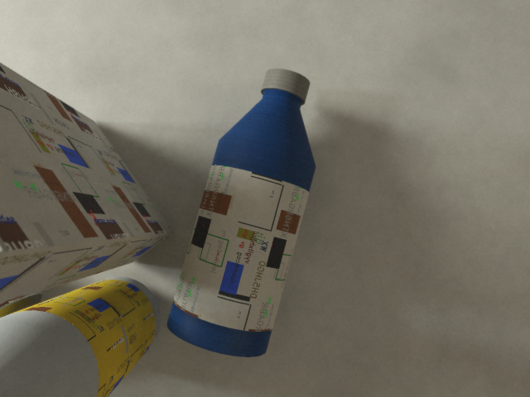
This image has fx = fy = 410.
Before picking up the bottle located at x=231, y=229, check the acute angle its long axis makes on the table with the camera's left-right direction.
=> 75 degrees
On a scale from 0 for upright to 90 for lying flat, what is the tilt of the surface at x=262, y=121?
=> 55 degrees
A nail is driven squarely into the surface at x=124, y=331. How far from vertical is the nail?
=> 90 degrees
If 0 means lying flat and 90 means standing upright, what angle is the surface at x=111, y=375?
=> 90 degrees
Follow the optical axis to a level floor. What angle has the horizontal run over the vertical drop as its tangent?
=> 4 degrees
